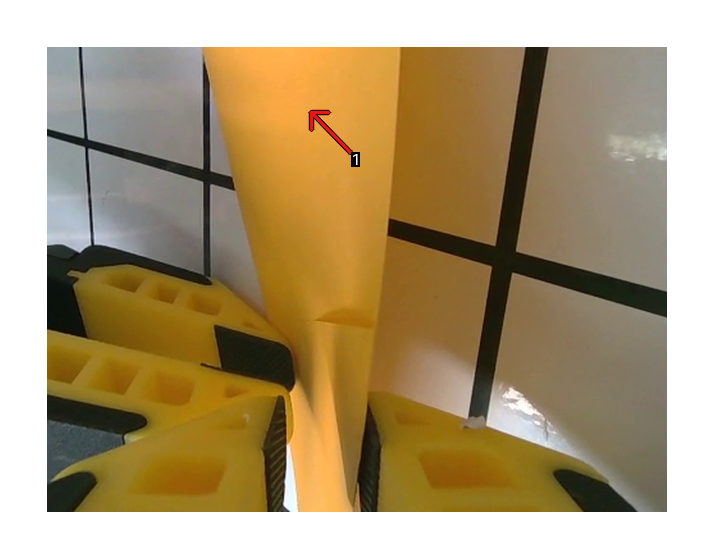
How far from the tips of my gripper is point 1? 6.3 centimetres.
